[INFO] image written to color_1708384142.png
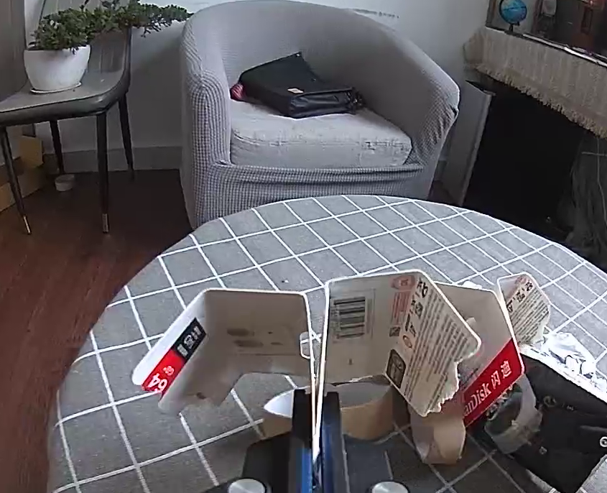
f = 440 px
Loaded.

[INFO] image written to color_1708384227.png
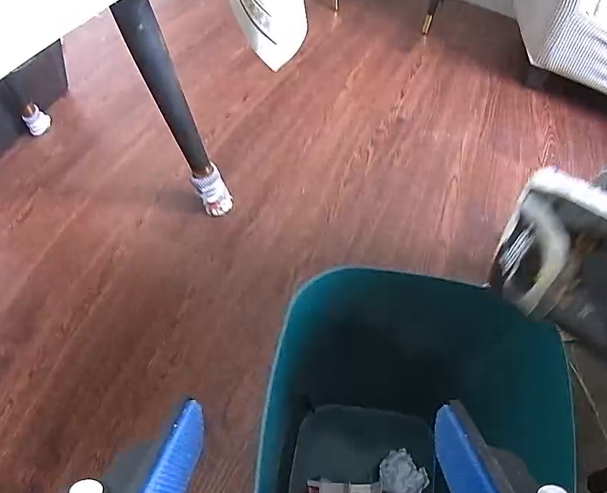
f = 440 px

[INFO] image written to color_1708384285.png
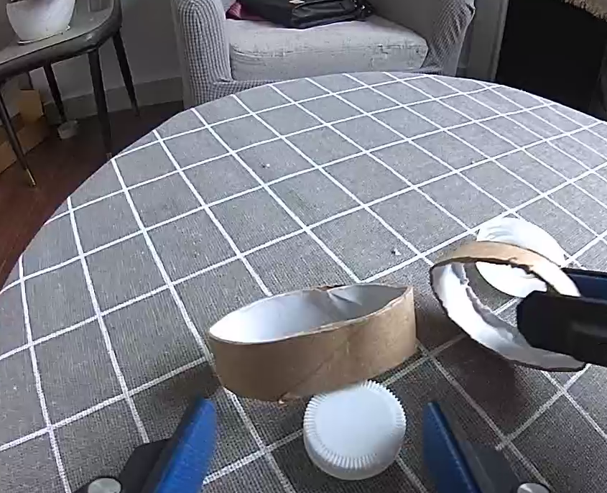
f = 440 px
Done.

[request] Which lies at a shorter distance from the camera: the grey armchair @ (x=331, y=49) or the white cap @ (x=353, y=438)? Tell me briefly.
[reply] The white cap is nearer the lens.
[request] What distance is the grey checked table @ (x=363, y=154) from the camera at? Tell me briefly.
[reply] Its depth is about 24.6 centimeters.
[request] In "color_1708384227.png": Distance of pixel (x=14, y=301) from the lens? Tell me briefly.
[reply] Close to 61.2 centimeters.
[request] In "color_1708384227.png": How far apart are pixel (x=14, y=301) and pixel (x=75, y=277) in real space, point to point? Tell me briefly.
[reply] About 11.9 centimeters.
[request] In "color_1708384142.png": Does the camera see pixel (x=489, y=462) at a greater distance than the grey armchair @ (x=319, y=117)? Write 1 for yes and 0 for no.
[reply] 0
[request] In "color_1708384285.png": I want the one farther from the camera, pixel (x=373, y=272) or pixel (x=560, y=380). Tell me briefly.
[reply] Probably pixel (x=373, y=272).
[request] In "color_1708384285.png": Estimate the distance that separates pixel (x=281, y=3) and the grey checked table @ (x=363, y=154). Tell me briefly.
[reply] Roughly 100.0 centimeters in a straight line.
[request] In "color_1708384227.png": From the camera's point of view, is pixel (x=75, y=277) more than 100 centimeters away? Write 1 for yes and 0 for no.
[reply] 0
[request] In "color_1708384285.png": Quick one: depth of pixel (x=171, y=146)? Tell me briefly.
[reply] I'd estimate 25.9 centimeters.
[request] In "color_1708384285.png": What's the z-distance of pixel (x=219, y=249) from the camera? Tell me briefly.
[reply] Maybe 19.0 centimeters.
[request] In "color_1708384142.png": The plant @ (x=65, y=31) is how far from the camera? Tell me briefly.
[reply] It's about 99.7 centimeters away.
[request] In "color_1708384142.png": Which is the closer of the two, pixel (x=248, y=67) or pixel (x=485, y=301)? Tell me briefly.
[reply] Pixel (x=485, y=301) is nearer the lens.
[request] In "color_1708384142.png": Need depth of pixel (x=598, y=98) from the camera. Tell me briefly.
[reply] It's 91.1 centimeters away.
